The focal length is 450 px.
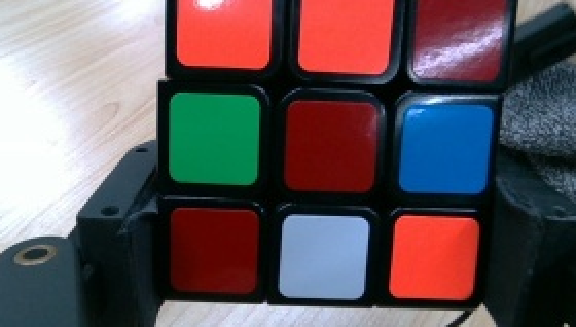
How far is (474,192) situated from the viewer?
8.2 cm

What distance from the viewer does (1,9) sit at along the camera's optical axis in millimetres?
349

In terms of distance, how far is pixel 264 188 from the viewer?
82 mm

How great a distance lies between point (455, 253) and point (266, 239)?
0.04 metres

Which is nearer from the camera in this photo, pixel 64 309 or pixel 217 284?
pixel 64 309

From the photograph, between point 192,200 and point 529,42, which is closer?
point 192,200

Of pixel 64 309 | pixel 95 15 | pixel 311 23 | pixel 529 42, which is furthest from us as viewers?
pixel 95 15

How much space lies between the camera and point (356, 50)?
7.8 centimetres

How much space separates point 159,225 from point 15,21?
33.6 cm

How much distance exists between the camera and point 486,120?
0.265ft

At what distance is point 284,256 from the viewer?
0.08 m

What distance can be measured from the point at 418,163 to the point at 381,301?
0.03m

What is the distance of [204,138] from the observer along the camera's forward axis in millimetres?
80

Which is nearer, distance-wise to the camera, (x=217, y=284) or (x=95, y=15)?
(x=217, y=284)

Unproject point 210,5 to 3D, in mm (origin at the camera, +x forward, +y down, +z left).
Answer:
(75, -27, 13)

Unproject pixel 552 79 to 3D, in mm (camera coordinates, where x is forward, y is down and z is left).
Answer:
(247, -45, -142)

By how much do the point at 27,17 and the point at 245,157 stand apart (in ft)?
1.13

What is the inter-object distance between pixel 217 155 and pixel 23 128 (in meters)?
0.21

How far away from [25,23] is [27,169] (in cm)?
17.5

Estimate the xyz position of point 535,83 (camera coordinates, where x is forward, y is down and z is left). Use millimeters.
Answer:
(247, -43, -133)

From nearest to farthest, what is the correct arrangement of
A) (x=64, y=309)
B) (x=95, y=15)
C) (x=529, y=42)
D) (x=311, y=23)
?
(x=64, y=309), (x=311, y=23), (x=529, y=42), (x=95, y=15)

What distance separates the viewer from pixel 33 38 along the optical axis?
31.5cm

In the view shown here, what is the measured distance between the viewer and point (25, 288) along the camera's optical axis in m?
0.06
